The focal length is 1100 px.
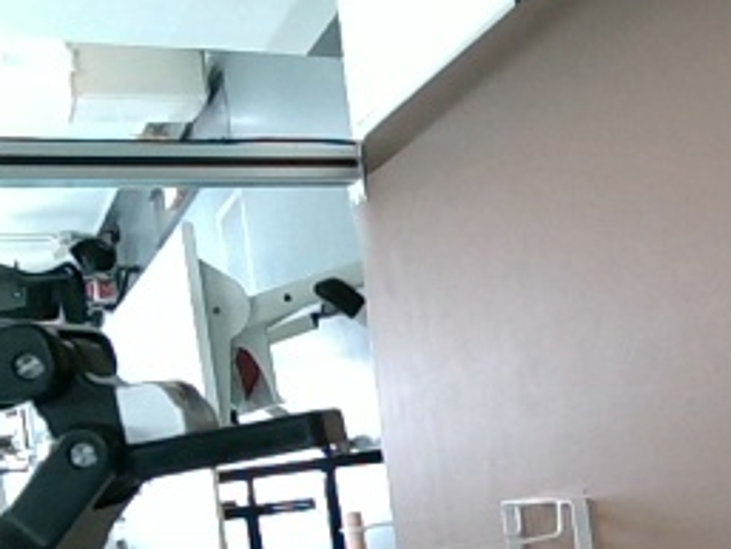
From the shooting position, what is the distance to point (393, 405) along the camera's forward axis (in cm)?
125.5

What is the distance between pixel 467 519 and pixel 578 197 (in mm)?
383

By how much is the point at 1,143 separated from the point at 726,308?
78.9 cm

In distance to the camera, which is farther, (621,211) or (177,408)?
(621,211)

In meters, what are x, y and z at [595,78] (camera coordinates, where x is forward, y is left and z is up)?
(0.818, -0.170, 0.144)

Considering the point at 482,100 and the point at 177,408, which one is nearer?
the point at 177,408

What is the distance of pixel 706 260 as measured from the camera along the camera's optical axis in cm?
69.6

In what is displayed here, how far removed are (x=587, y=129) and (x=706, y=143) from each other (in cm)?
15.0

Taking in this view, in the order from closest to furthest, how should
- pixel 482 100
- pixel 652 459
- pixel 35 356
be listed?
1. pixel 35 356
2. pixel 652 459
3. pixel 482 100

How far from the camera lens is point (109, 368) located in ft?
0.95

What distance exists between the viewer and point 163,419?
11.05 inches

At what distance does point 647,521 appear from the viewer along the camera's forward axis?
77.1 centimetres

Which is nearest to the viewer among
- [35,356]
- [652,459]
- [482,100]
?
[35,356]

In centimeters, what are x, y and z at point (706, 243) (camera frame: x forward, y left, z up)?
(69.6, -21.9, 2.2)

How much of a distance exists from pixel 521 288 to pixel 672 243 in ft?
0.76

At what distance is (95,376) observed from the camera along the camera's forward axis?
0.28 metres

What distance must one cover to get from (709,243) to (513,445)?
1.121ft

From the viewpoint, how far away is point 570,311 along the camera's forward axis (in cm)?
86.7

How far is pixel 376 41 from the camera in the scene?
4.089 feet

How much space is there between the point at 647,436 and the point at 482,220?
0.31 m

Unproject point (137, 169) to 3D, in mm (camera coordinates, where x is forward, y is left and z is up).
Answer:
(1230, 228, 104)

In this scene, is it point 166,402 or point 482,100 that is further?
point 482,100

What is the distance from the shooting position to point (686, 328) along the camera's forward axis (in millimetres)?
719
